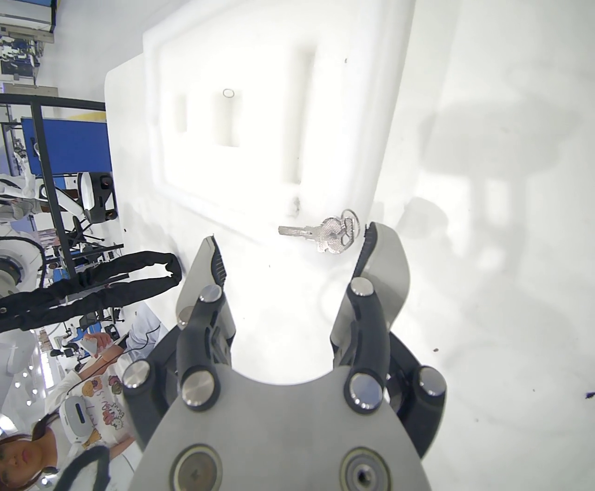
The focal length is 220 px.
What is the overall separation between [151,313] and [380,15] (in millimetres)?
1005

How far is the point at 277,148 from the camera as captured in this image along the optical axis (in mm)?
179

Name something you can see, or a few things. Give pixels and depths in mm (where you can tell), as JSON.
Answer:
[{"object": "silver key", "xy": [322, 231], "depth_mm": 151}, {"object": "small ring", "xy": [228, 93]}]

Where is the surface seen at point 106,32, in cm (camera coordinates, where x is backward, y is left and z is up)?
(-210.8, 185.7, 217.6)

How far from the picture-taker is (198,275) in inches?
4.22

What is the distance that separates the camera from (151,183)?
1.437 feet

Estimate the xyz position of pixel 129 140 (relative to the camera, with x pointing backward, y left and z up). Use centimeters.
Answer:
(-46.7, 33.3, 21.2)

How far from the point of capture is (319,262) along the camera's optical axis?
21.6cm

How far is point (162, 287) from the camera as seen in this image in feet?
1.28

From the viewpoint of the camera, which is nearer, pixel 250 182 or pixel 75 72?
pixel 250 182

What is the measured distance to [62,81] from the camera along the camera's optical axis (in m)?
3.76

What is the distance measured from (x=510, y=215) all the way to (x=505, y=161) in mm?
31

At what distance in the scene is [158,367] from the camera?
0.245 ft

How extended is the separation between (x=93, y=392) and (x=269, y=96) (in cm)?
107.1

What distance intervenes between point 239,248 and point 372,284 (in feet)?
0.76

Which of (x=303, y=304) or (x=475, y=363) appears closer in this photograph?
(x=475, y=363)

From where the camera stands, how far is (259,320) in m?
0.30

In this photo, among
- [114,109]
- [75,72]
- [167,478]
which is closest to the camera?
[167,478]
